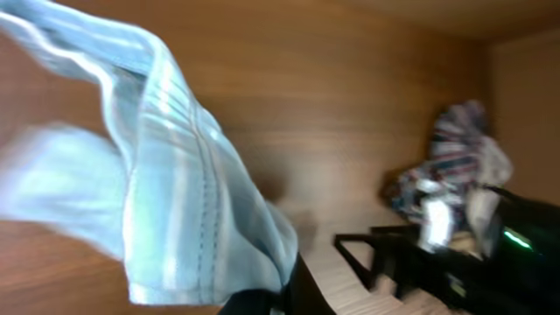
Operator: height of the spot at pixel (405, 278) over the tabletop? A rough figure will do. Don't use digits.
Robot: Seven inches.
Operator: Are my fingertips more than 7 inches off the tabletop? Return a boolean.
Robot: True.
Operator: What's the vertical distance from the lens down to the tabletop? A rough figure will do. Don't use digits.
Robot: Fifteen inches.
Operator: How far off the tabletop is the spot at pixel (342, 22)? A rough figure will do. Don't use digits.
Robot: Zero inches.
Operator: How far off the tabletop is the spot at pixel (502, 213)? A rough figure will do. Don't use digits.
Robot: Ten inches.
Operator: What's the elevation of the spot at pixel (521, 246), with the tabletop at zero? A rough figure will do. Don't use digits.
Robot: Eleven inches.
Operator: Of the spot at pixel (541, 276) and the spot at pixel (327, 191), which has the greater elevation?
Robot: The spot at pixel (541, 276).
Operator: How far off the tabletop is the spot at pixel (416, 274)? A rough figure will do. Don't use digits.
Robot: Seven inches.
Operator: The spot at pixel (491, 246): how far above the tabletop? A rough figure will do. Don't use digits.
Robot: Ten inches.
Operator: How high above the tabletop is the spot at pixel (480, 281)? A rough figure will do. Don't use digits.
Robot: Nine inches.
